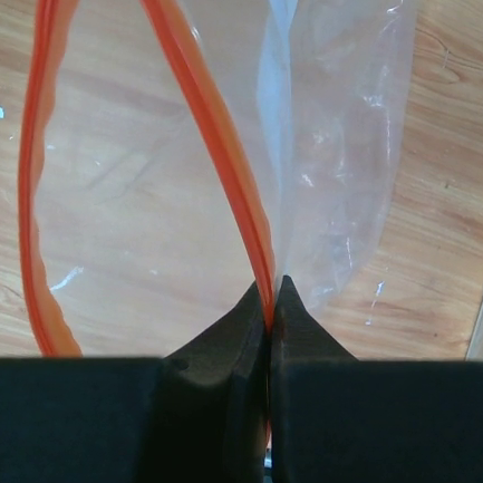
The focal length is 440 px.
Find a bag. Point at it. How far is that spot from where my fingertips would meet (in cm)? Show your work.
Where the fingertips would meet: pixel (274, 286), depth ≈ 14.9 cm
Bag: pixel (282, 112), depth ≈ 32.7 cm
Forward = object depth - fingertip depth = 32.7 - 14.9 = 17.8 cm
Right of the fingertips ≈ -0.2 cm
Down from the fingertips ≈ -10.8 cm
Distance = sqrt(forward^2 + right^2 + down^2) = sqrt(17.8^2 + (-0.2)^2 + (-10.8)^2) = 20.8 cm
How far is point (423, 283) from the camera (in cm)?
38.2
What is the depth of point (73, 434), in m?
0.030
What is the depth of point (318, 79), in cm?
32.4
